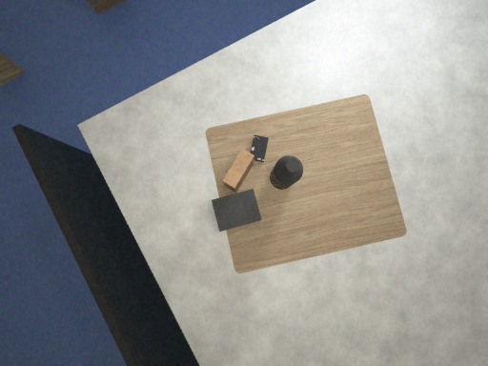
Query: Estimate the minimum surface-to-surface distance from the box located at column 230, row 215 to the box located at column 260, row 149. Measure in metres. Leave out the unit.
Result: 0.083
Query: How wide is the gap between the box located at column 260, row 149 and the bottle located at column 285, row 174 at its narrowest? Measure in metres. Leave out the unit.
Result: 0.032
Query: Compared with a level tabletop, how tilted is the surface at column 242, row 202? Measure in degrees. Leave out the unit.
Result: 0
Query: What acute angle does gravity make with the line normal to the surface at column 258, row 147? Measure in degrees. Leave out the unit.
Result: 0
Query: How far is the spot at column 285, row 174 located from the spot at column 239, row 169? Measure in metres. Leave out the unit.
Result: 0.108
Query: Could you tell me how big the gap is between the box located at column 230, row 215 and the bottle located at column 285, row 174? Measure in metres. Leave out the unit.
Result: 0.056
